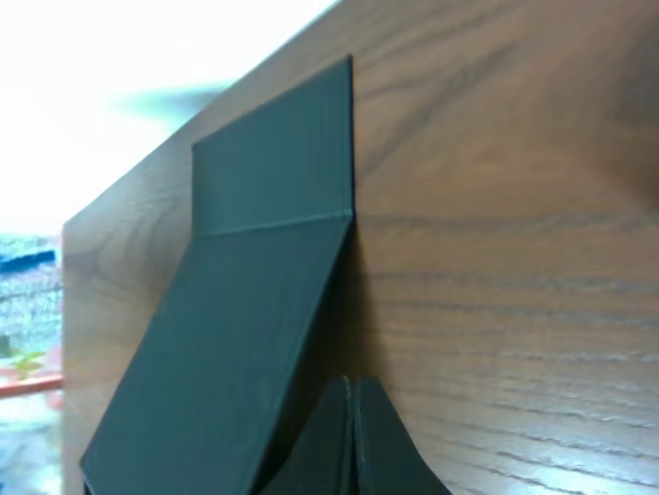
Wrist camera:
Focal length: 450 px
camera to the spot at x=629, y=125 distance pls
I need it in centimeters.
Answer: 11.9cm
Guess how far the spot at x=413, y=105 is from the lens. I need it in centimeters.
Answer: 18.2cm
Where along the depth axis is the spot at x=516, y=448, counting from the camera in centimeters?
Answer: 14.5cm
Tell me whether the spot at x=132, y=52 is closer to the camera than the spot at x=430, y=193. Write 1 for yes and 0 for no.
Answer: 0
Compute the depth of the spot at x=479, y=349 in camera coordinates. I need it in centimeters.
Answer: 15.6cm
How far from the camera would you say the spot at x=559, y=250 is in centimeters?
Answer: 13.4cm
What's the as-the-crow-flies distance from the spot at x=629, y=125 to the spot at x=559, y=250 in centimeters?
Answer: 4.0cm
